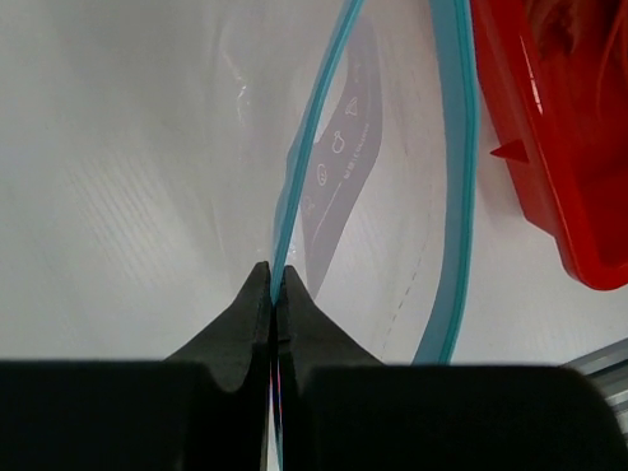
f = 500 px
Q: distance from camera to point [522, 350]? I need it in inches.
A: The depth is 14.5 inches.
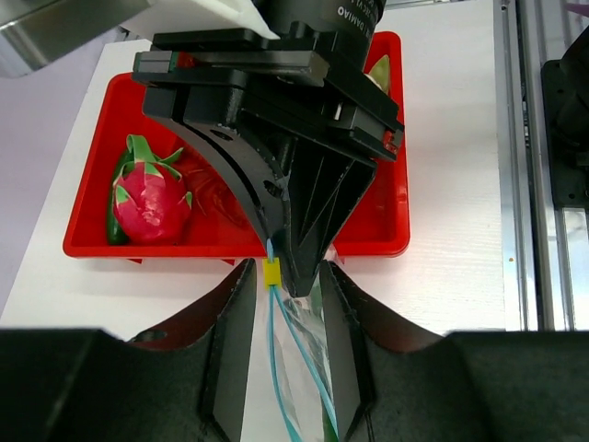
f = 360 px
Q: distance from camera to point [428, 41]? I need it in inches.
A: The depth is 20.6 inches.
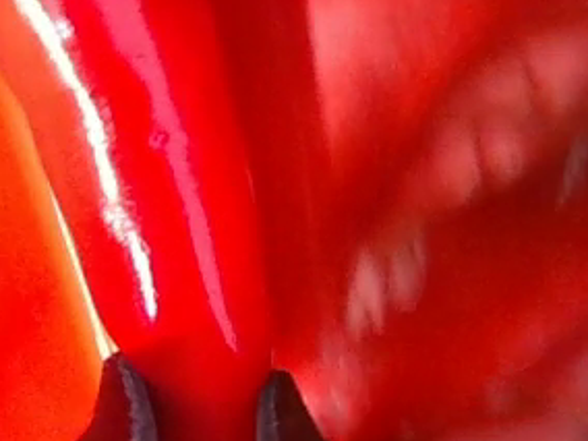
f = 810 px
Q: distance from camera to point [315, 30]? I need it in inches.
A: The depth is 4.7 inches.
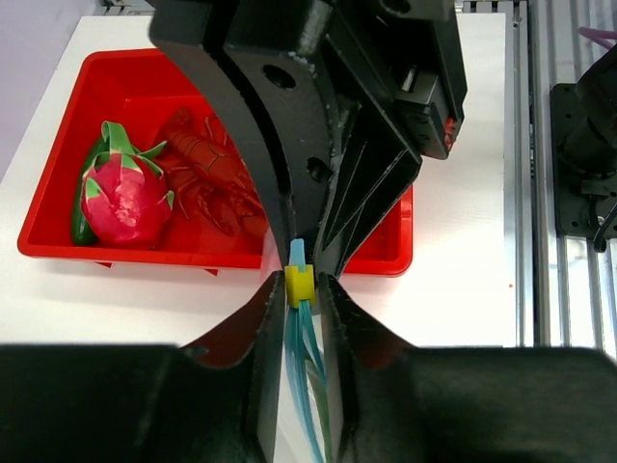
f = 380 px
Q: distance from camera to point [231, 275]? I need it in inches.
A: The depth is 17.8 inches.
